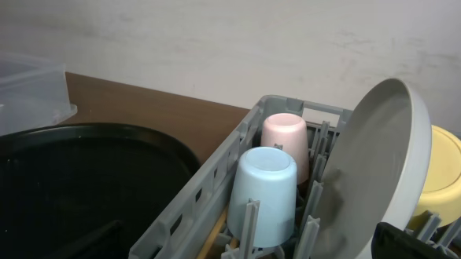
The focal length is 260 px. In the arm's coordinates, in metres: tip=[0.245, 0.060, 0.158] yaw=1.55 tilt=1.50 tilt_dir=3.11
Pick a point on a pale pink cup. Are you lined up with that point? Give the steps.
Pale pink cup: pixel (284, 128)
Where the gripper would land if lowered straight down: below the image
Error right in the image ≈ 0.049 m
Error up in the image ≈ 0.224 m
Image right, in the arm's axes = (cos(yaw), sin(yaw)) = (cos(1.55), sin(1.55)) = (0.021, 1.000)
Image up, in the arm's axes = (-sin(yaw), cos(yaw)) = (-1.000, 0.021)
Move = error right × image right + error up × image up = 0.049 × (0.021, 1.000) + 0.224 × (-1.000, 0.021) = (-0.223, 0.054) m
New position = tip + move = (0.245, 0.060) + (-0.223, 0.054) = (0.022, 0.114) m
Distance to move = √((-0.223)² + 0.054²) = 0.229 m
Lined up (within 0.02 m)? 0.229 ≥ 0.02, so no
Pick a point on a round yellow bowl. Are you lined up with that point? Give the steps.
Round yellow bowl: pixel (446, 193)
Where the gripper would land if lowered straight down: below the image
Error right in the image ≈ 0.184 m
Error up in the image ≈ 0.110 m
Image right, in the arm's axes = (cos(yaw), sin(yaw)) = (cos(1.55), sin(1.55)) = (0.021, 1.000)
Image up, in the arm's axes = (-sin(yaw), cos(yaw)) = (-1.000, 0.021)
Move = error right × image right + error up × image up = 0.184 × (0.021, 1.000) + 0.110 × (-1.000, 0.021) = (-0.106, 0.186) m
New position = tip + move = (0.245, 0.060) + (-0.106, 0.186) = (0.139, 0.246) m
Distance to move = √((-0.106)² + 0.186²) = 0.214 m
Lined up (within 0.02 m)? 0.214 ≥ 0.02, so no
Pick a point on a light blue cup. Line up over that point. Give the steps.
Light blue cup: pixel (266, 172)
Where the gripper would land if lowered straight down: below the image
Error right in the image ≈ 0.020 m
Error up in the image ≈ 0.121 m
Image right, in the arm's axes = (cos(yaw), sin(yaw)) = (cos(1.55), sin(1.55)) = (0.021, 1.000)
Image up, in the arm's axes = (-sin(yaw), cos(yaw)) = (-1.000, 0.021)
Move = error right × image right + error up × image up = 0.020 × (0.021, 1.000) + 0.121 × (-1.000, 0.021) = (-0.121, 0.023) m
New position = tip + move = (0.245, 0.060) + (-0.121, 0.023) = (0.124, 0.083) m
Distance to move = √((-0.121)² + 0.023²) = 0.123 m
Lined up to begin with (within 0.02 m)? 0.123 ≥ 0.02, so no
